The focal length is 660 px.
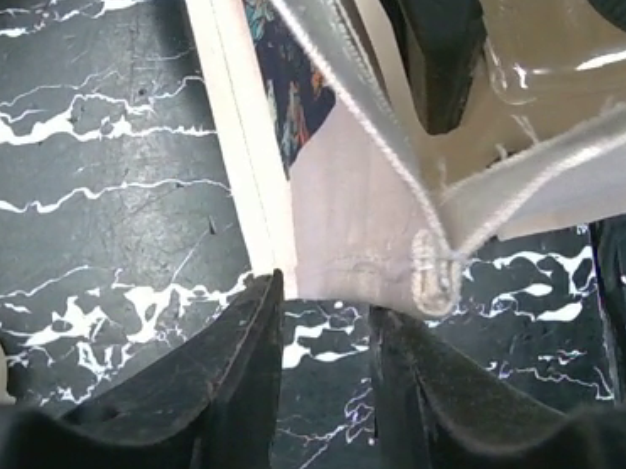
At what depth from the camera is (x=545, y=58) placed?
0.13 metres

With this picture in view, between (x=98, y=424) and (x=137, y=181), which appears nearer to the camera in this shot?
(x=98, y=424)

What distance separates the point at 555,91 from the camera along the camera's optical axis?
130 millimetres

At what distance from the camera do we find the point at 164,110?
33.8cm

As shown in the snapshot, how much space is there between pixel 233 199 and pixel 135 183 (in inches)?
1.95

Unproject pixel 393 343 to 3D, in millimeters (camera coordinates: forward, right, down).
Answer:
(106, 13, 17)

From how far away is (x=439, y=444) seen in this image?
0.205ft

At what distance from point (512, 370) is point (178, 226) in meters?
0.19

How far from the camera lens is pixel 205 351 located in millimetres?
101

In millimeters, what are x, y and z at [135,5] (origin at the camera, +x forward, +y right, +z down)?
(338, -91, -118)

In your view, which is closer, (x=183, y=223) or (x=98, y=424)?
(x=98, y=424)

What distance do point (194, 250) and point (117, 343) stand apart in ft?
0.19

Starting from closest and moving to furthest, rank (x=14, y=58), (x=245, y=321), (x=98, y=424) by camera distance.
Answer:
(x=98, y=424), (x=245, y=321), (x=14, y=58)

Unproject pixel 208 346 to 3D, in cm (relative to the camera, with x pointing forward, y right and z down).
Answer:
(10.3, -1.6, 1.7)

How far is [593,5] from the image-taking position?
123mm

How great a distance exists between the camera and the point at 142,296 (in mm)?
333

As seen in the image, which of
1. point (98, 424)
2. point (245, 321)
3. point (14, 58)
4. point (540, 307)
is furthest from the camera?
point (540, 307)

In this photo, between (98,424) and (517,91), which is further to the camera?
(517,91)

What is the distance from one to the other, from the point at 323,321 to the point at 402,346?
24.1 centimetres

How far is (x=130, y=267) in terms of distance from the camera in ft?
1.09

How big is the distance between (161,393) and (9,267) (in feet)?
0.90

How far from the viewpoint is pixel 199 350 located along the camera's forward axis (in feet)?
0.33

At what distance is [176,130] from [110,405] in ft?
0.89
